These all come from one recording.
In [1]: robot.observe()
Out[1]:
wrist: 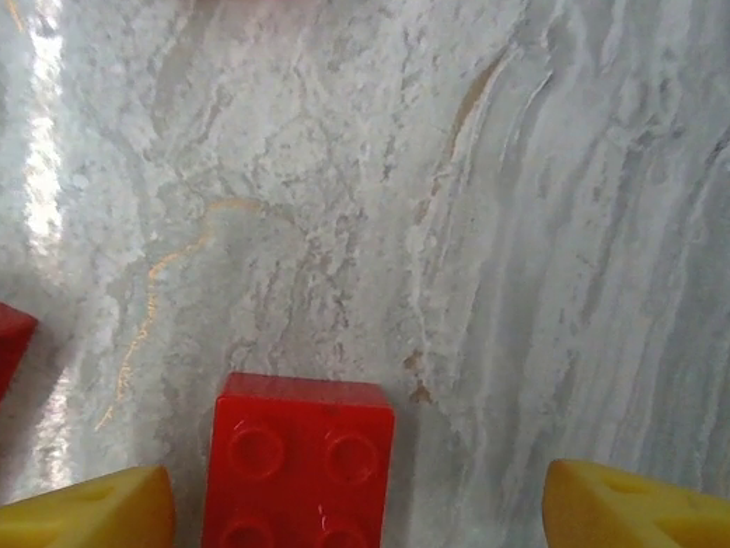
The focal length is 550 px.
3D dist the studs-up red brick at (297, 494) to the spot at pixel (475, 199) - 6.8 centimetres.
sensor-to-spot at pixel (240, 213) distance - 11.0 centimetres.
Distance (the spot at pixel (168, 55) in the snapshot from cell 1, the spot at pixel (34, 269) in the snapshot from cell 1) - 5.0 centimetres.
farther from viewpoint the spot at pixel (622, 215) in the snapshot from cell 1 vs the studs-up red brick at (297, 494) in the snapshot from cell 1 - The spot at pixel (622, 215) in the snapshot from cell 1.
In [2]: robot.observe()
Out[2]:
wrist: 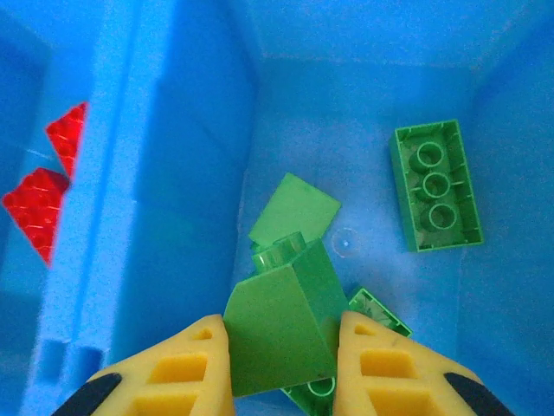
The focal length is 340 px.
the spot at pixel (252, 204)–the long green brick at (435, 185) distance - 10.1 centimetres.
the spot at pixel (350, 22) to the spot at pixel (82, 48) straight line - 18.0 centimetres.
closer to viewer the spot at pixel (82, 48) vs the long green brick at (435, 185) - The long green brick at (435, 185).
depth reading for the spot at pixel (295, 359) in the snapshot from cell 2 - 8.2 centimetres.
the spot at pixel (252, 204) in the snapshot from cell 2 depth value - 20.1 centimetres.
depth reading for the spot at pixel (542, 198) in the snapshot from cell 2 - 12.4 centimetres.
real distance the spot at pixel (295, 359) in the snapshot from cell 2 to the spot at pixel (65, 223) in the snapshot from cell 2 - 7.4 centimetres.
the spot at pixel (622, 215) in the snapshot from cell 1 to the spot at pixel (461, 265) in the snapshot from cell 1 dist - 3.8 centimetres.
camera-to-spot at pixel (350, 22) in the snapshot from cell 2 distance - 17.0 centimetres.
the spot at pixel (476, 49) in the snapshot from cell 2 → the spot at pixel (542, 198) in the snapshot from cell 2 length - 9.3 centimetres.
